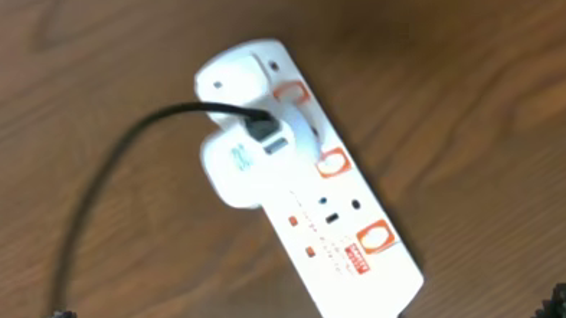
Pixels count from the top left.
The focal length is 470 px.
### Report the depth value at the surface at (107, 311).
approx. 338 mm

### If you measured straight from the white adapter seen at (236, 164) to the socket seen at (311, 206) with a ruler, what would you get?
approx. 55 mm

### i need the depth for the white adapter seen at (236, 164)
approx. 273 mm

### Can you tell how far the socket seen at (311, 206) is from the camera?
approx. 292 mm

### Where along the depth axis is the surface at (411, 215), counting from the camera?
approx. 302 mm

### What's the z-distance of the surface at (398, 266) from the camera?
approx. 276 mm

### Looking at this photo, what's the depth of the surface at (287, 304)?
approx. 310 mm

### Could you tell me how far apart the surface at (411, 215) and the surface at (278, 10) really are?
approx. 177 mm

